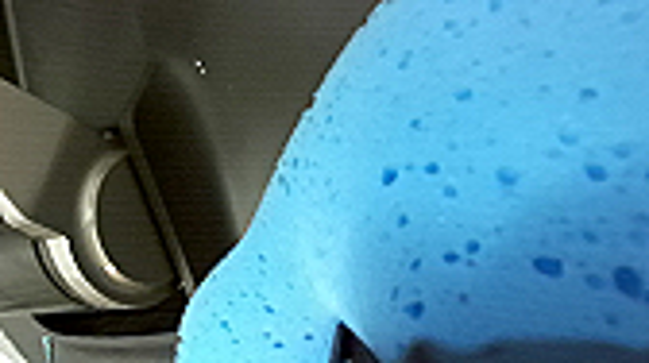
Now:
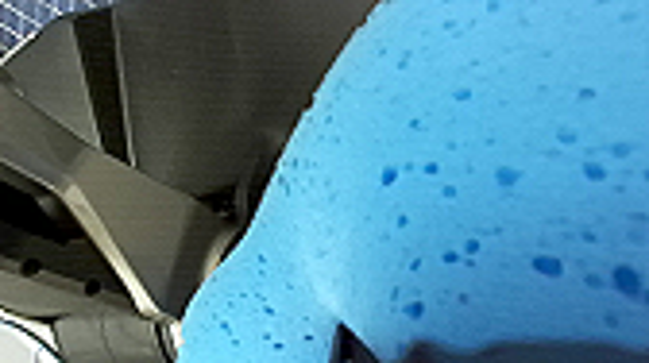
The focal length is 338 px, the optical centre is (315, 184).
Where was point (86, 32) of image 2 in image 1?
out of view
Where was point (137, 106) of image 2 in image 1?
[26, 34]
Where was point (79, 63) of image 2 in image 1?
out of view
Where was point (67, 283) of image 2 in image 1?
out of view
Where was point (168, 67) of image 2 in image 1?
out of view
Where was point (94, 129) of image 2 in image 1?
out of view
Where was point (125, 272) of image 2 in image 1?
out of view
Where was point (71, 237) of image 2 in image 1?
out of view
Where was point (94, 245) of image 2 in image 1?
out of view
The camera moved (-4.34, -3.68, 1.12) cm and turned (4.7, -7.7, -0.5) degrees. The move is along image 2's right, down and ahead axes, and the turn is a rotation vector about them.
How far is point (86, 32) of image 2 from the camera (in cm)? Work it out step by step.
Same point in image 1: out of view, so can't triangulate
Depth by eye ≈ 35.9 cm
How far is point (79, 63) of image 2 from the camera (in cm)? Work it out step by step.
Same point in image 1: out of view, so can't triangulate
Depth by eye ≈ 35.2 cm
